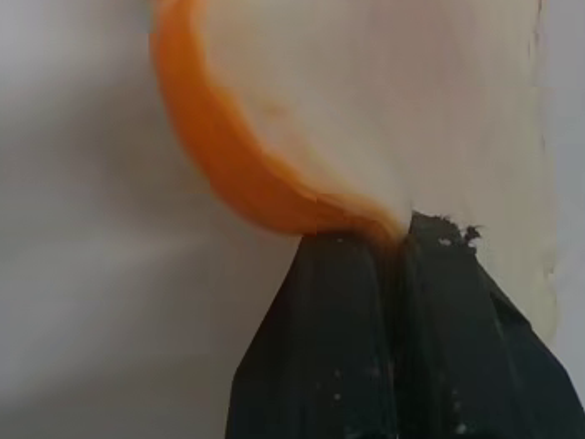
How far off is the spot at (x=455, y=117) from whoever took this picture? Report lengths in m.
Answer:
~0.13 metres
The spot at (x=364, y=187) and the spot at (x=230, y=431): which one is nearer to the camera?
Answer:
the spot at (x=230, y=431)
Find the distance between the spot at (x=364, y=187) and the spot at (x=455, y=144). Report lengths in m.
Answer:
~0.05 metres
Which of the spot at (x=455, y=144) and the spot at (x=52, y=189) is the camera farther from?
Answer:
the spot at (x=455, y=144)
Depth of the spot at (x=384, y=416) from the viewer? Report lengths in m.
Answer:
~0.06 metres
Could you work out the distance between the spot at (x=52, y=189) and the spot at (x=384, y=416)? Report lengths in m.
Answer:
~0.07 metres
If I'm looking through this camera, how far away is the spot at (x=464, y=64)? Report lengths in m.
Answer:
~0.14 metres
